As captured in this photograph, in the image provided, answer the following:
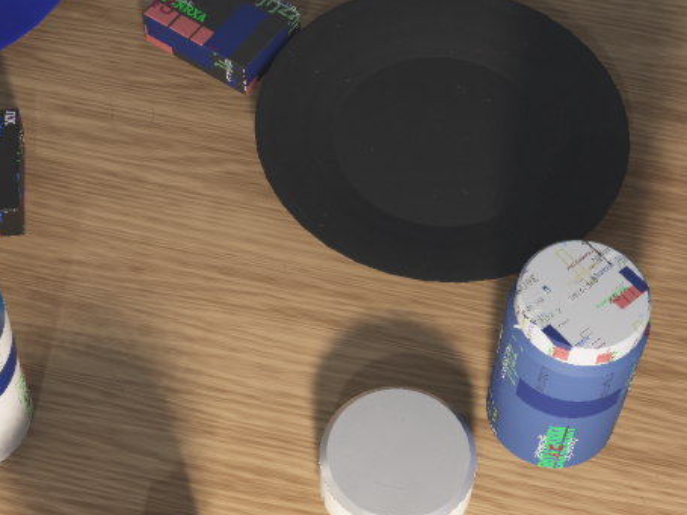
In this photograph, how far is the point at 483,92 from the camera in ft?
3.341

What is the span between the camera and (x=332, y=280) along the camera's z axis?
0.940 meters

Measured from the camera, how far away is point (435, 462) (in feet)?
2.746

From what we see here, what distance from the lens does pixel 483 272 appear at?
0.925 m

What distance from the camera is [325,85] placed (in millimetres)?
1011

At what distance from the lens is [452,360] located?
91.2 centimetres

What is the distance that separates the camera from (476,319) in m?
0.928

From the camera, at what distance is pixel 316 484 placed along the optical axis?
867mm
